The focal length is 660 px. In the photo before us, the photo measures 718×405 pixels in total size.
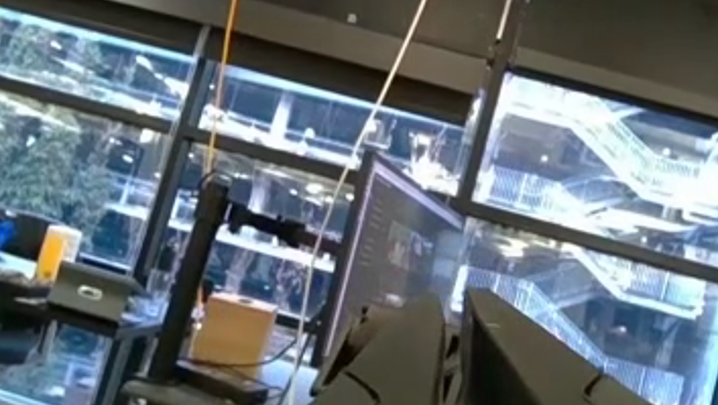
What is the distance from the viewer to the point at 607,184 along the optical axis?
10.861 feet

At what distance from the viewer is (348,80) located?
11.213 feet

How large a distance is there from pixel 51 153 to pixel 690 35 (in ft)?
10.833

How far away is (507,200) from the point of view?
3350 mm

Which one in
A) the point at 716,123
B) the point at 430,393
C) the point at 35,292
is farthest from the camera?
the point at 716,123

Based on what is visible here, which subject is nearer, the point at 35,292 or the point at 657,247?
the point at 35,292

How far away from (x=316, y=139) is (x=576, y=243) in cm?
143.8

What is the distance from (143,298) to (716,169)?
2798 mm

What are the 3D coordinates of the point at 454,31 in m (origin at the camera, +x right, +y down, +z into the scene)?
(0.481, -0.855, 3.288)

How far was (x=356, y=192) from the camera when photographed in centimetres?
111.4

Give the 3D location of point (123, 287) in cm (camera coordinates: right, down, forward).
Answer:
(-71.8, 26.2, 204.3)

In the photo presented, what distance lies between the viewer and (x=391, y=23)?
129.91 inches

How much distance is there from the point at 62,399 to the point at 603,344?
276.4cm

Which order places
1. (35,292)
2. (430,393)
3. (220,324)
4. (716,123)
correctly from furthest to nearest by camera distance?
(716,123) > (35,292) > (220,324) > (430,393)

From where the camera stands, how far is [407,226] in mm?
1297

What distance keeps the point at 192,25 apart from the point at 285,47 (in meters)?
0.499

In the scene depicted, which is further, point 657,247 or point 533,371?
point 657,247

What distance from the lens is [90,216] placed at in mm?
3454

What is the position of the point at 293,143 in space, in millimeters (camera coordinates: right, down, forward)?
(-332, -303, 3424)

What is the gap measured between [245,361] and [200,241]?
0.308 m

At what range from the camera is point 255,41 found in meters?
3.455

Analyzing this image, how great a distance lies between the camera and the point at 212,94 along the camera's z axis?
136.08 inches

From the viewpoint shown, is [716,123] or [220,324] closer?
[220,324]
